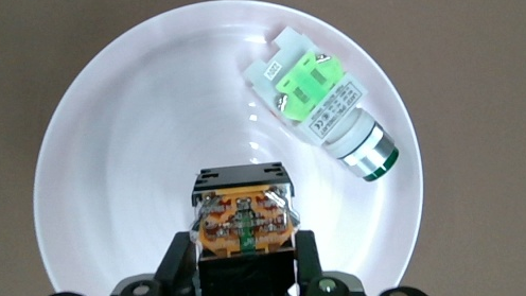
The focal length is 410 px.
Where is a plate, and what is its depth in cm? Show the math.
Location: (163, 107)
Opposite edges: (39, 155), (416, 146)
Span in the image = √((416 - 39)² + (155 - 146)²) = 377 px
Actual span ≈ 17.9 cm
Depth = focal length × actual span / span in the image = 410 × 17.9 / 377 = 19.5 cm
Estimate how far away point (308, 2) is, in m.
0.218
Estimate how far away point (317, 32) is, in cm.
20.1
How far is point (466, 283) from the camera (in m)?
0.233
